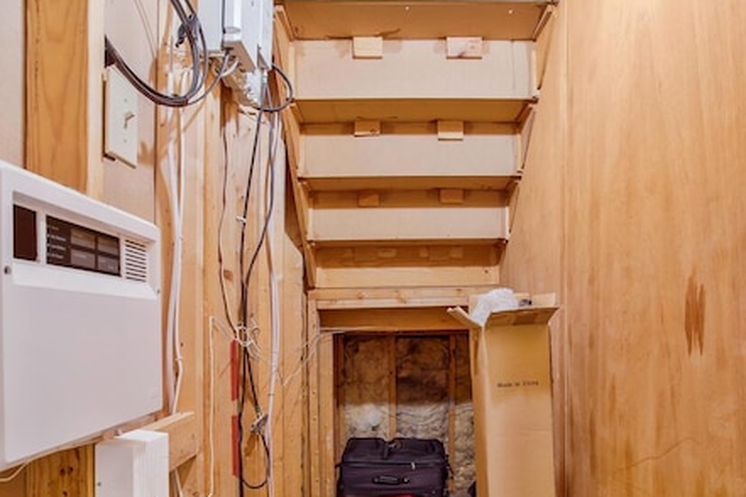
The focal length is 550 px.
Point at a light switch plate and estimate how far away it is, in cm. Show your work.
Position in the image: (119, 117)
Opposite edges: (112, 66), (126, 163)
Apparent span = sqrt((126 - 112)^2 + (163 - 66)^2) = 98 px
Actual span ≈ 11.4 cm
Distance = focal length * actual span / apparent span = 550 * 11.4 / 98 = 64.0 cm
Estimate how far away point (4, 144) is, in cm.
53.4
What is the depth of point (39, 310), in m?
0.464
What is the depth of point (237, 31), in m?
0.801
